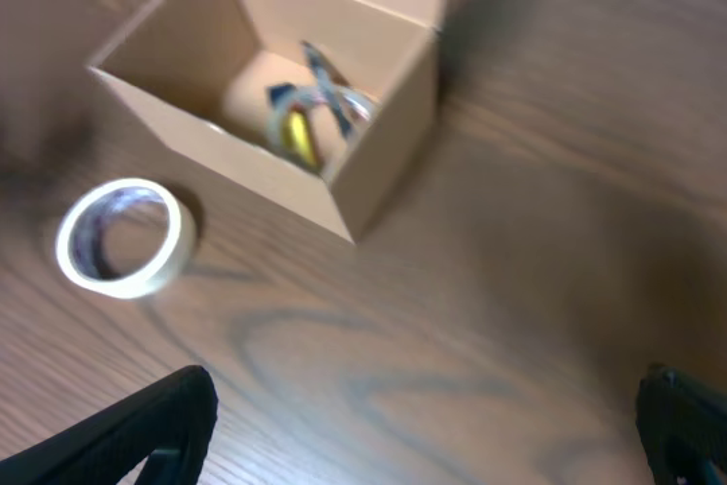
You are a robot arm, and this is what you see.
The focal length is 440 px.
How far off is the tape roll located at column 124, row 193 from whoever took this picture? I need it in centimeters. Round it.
35 cm
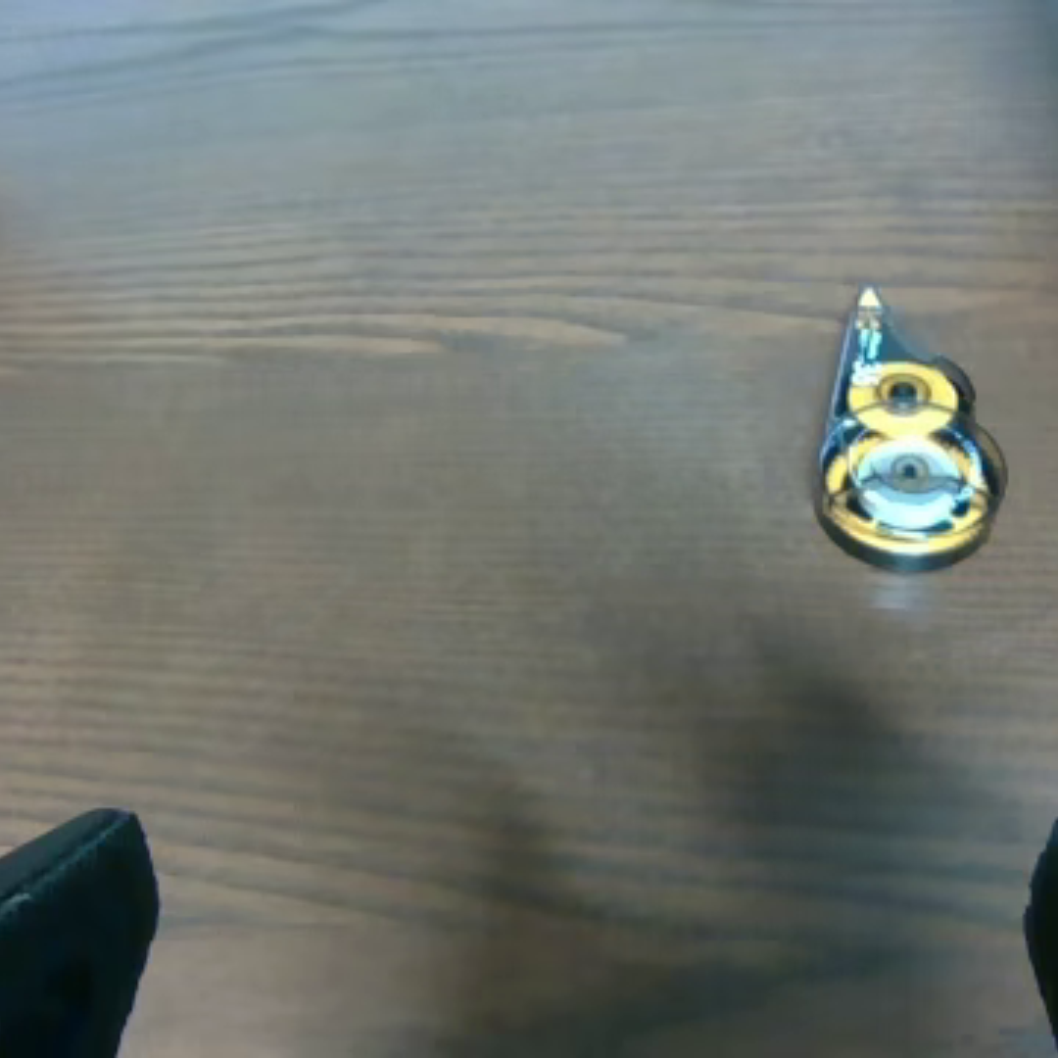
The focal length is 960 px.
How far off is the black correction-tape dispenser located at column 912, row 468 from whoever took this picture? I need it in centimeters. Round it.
25 cm
